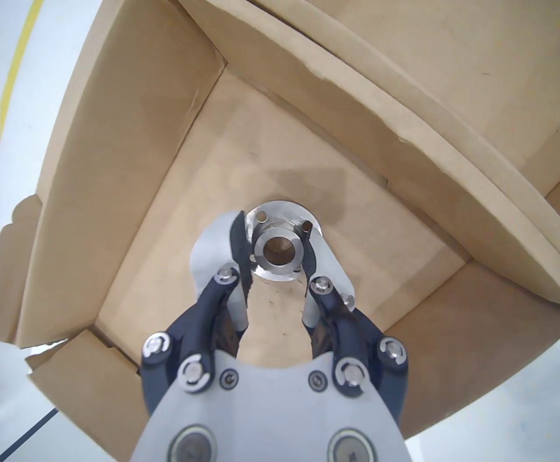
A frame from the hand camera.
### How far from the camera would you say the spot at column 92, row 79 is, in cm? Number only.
9.2

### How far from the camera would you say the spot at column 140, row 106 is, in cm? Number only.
11.5

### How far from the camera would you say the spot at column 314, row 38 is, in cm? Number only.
6.5

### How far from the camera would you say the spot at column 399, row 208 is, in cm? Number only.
12.9

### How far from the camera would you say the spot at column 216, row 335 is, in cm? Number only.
7.1

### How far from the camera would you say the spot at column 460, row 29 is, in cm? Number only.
10.2

